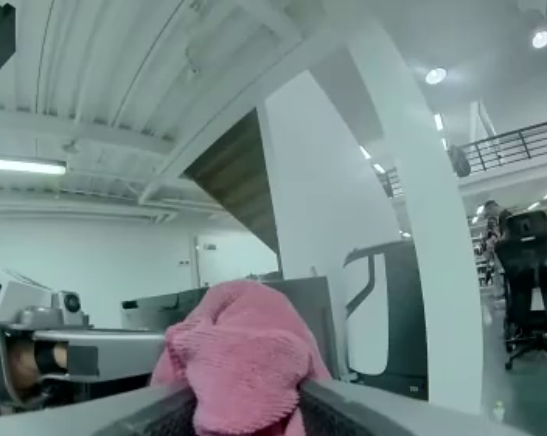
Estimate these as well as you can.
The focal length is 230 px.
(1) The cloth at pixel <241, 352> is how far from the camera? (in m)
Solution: About 0.08 m
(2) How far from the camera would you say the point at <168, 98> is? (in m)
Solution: About 1.98 m
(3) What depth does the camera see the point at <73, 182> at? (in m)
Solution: About 2.66 m
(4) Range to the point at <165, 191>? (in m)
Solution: About 3.30 m
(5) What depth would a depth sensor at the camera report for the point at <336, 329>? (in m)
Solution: About 1.58 m
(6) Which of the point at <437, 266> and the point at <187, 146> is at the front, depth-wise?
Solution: The point at <437, 266>
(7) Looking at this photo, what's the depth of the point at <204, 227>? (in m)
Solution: About 4.51 m
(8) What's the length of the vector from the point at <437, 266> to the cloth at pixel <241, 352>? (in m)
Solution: About 1.00 m
